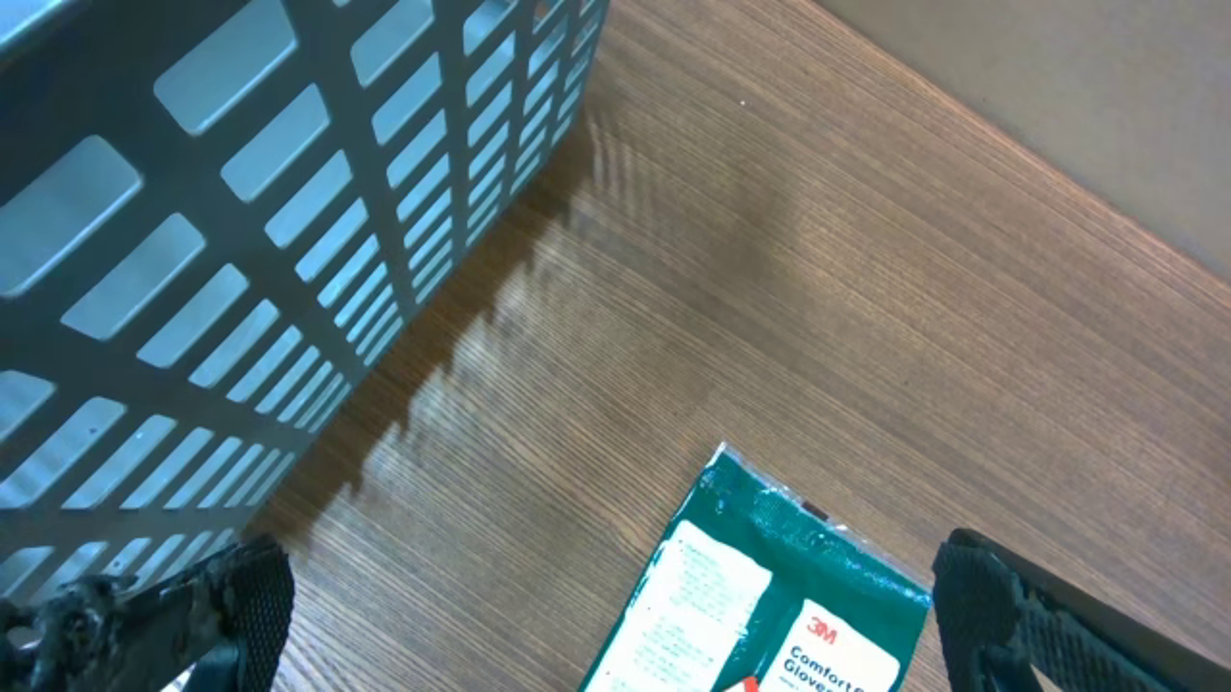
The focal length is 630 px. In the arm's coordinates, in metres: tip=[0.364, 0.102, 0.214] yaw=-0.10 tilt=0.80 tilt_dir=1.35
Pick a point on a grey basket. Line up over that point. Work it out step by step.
Grey basket: pixel (276, 152)
Where the gripper would land: (555, 563)
Error right in the picture ≈ -0.069 m
Error up in the picture ≈ 0.079 m
Picture right, in the arm's axes = (cos(yaw), sin(yaw)) = (cos(-0.10), sin(-0.10)) = (0.995, -0.100)
Picture up, in the arm's axes = (-sin(yaw), cos(yaw)) = (0.100, 0.995)
Move = error right * picture right + error up * picture up = -0.069 * (0.995, -0.100) + 0.079 * (0.100, 0.995) = (-0.061, 0.086) m
Goal = tip + move = (0.364, 0.102) + (-0.061, 0.086) = (0.303, 0.188) m
Distance to move = sqrt((-0.061)^2 + 0.086^2) = 0.105 m
Lined up before moving (within 0.02 m)? 0.105 >= 0.02, so no
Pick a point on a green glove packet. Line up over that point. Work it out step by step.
Green glove packet: pixel (772, 608)
Where the gripper would land: (555, 563)
Error right in the picture ≈ 0.105 m
Error up in the picture ≈ -0.020 m
Picture right, in the arm's axes = (cos(yaw), sin(yaw)) = (cos(-0.10), sin(-0.10)) = (0.995, -0.100)
Picture up, in the arm's axes = (-sin(yaw), cos(yaw)) = (0.100, 0.995)
Move = error right * picture right + error up * picture up = 0.105 * (0.995, -0.100) + (-0.020) * (0.100, 0.995) = (0.102, -0.030) m
Goal = tip + move = (0.364, 0.102) + (0.102, -0.030) = (0.466, 0.072) m
Distance to move = sqrt(0.102^2 + (-0.030)^2) = 0.106 m
Lined up before moving (within 0.02 m)? 0.106 >= 0.02, so no
